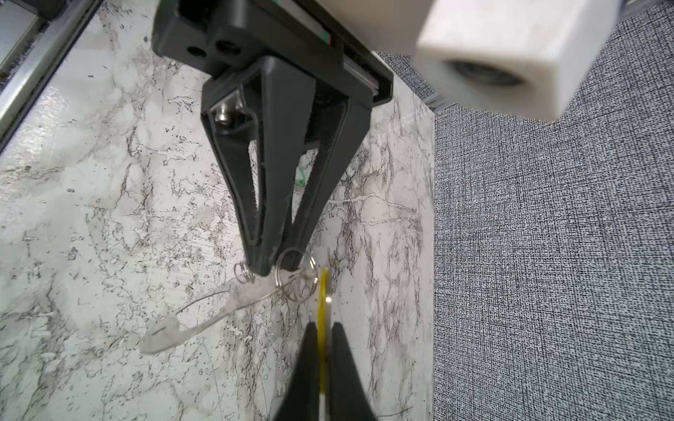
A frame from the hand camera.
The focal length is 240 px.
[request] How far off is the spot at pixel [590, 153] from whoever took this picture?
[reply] 18.5 in.
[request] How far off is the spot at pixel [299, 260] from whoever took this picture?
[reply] 4.5 in.
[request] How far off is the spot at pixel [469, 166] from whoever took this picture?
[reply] 25.5 in.
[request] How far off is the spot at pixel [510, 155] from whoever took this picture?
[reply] 22.9 in.
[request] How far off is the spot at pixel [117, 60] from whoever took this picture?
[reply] 10.4 in.
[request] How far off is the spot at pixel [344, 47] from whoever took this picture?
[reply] 4.0 in.
